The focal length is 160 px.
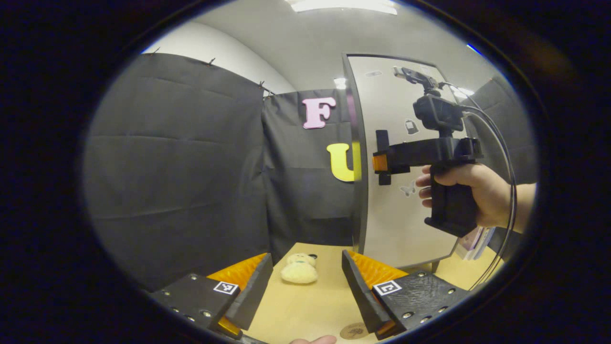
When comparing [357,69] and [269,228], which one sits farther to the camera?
[269,228]

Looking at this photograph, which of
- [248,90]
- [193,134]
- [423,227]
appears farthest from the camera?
[248,90]

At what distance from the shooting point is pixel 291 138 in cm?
134.2

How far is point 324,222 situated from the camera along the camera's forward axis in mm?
1274

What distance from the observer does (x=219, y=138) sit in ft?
3.17

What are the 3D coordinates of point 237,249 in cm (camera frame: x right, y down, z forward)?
(-55.3, 69.4, 103.1)

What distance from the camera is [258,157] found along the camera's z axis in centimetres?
132.2

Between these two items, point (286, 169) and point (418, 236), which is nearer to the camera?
point (418, 236)

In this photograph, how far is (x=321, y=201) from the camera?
1273mm

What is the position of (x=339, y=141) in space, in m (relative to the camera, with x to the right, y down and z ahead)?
(0.294, -0.322, 1.255)

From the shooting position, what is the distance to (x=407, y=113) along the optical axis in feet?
1.25

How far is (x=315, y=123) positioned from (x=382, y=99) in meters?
0.95

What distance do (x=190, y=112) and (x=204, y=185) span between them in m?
0.57

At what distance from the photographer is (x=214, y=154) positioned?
36.52 inches

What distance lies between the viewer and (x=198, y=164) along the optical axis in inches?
32.18

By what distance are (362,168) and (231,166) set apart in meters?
0.97

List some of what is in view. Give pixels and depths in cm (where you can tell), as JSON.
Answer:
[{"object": "round brown coaster", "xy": [354, 330]}, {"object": "small cream plush toy", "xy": [299, 270]}, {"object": "table", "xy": [305, 306]}, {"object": "grey cabinet", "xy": [396, 210], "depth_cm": 42.0}, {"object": "handle", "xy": [382, 143], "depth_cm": 39.3}]

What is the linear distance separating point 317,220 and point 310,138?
0.82 meters
